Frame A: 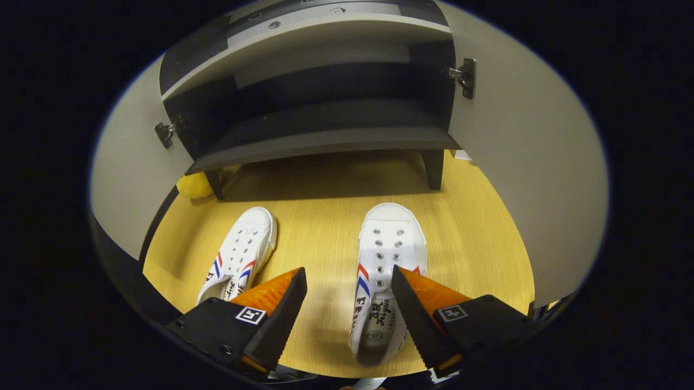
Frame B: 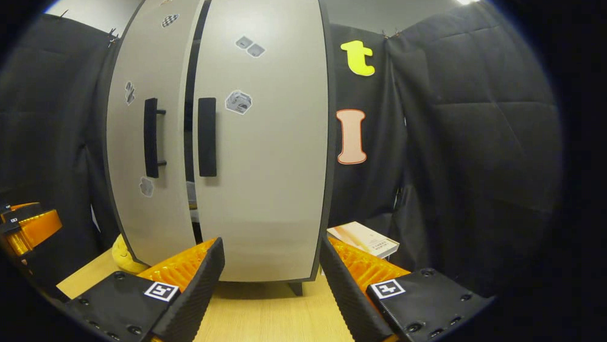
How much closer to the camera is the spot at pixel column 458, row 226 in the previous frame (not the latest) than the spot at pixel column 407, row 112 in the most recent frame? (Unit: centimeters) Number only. 68.1
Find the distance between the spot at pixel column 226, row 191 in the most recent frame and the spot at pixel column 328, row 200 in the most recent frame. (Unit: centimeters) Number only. 19.2
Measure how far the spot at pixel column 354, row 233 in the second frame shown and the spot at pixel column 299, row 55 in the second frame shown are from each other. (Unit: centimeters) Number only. 70.3
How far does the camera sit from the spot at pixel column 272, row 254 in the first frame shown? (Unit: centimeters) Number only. 22.5
